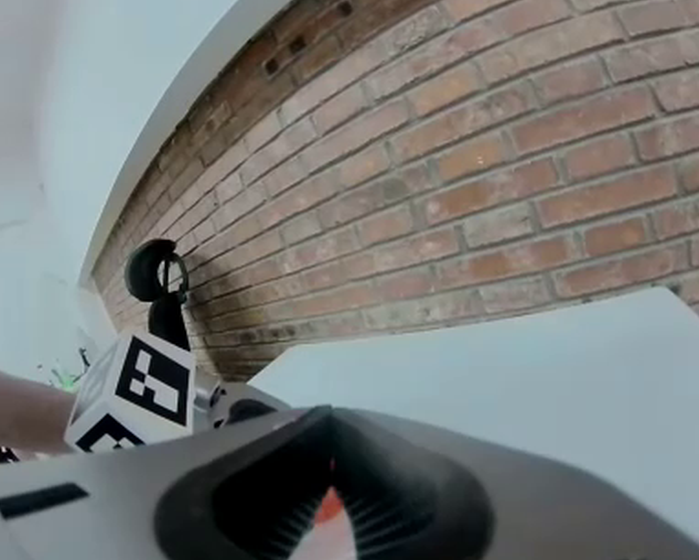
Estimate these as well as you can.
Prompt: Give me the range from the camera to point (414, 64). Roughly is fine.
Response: Estimated at 36 cm.

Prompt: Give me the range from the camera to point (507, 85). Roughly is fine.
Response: Estimated at 32 cm.

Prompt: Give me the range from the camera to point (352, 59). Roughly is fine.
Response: Estimated at 40 cm.

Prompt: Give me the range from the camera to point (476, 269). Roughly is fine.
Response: Estimated at 42 cm.

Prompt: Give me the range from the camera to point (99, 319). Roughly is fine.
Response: Estimated at 149 cm.

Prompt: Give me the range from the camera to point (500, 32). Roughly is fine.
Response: Estimated at 29 cm.

